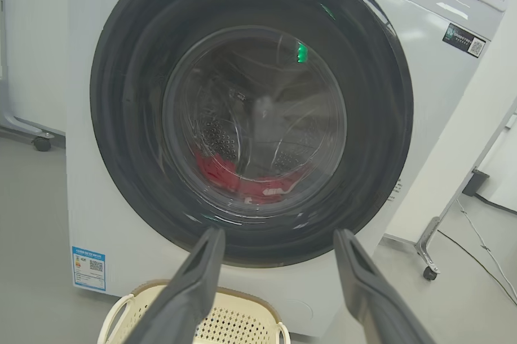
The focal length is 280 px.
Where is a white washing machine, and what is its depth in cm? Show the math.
Pixel: (262, 102)
Edge pixels: (67, 164), (422, 164)
Size in the image = 422 - 67 = 355 px
Real size ≈ 56.9 cm
Distance from the camera = focal length * real size / size in the image = 280 * 56.9 / 355 = 44.9 cm
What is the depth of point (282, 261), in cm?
47.5
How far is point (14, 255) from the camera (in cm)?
55.3
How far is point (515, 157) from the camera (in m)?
2.50
